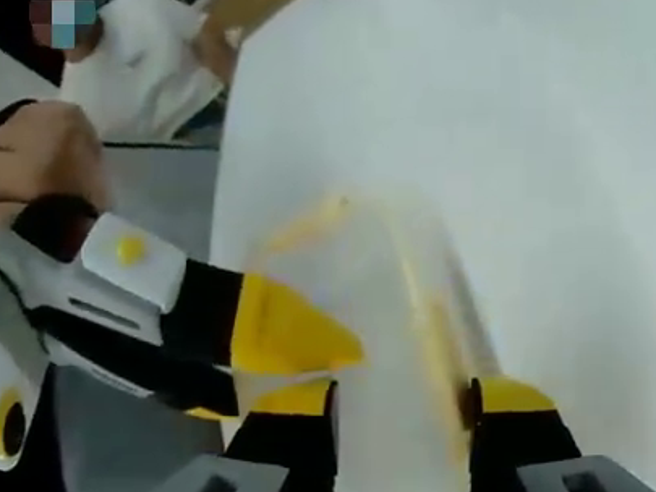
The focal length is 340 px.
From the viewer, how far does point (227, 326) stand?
3.58 inches

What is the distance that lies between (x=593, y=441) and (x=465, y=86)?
248 mm

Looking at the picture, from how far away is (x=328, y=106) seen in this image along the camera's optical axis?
1.023 ft

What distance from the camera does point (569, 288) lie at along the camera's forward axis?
144 mm

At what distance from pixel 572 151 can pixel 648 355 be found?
0.126 metres

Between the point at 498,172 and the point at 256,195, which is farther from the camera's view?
the point at 256,195

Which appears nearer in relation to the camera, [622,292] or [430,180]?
[622,292]

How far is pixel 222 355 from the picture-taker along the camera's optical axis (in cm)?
9.3

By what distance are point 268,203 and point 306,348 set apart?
243 mm

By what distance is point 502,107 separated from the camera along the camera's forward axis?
194 millimetres

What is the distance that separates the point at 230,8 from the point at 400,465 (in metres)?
1.929

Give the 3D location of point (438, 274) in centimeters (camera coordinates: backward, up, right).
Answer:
(-19.6, -1.8, 6.5)

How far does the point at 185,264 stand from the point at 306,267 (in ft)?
0.572

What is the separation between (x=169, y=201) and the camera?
39.2cm

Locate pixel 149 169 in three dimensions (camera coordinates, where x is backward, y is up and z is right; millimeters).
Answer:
(-387, 90, -231)

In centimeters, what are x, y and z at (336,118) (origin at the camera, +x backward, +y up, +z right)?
(-29.8, 11.5, 0.5)

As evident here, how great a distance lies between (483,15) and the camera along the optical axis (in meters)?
0.226

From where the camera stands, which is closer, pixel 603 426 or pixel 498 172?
pixel 603 426

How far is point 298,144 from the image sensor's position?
32.1 cm

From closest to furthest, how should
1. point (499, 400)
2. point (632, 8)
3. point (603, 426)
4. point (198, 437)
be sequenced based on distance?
point (499, 400), point (603, 426), point (632, 8), point (198, 437)

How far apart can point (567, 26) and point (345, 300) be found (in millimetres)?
269

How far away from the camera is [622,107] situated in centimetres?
13.8

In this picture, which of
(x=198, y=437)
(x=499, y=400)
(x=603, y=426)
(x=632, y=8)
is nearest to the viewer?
(x=499, y=400)
